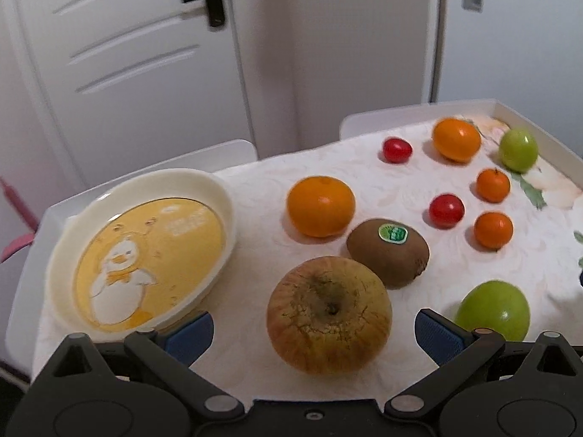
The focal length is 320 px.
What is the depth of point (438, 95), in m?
0.451
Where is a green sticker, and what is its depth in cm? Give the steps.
Location: (393, 233)
Endpoints: (378, 229), (407, 237)
Size in pixels = √((407 - 378)² + (237 - 229)²) = 30 px
Actual size ≈ 2.2 cm
Distance from the camera = focal length · actual size / size in pixels = 320 · 2.2 / 30 = 23.5 cm
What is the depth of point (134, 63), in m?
0.834
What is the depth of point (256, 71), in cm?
103.1
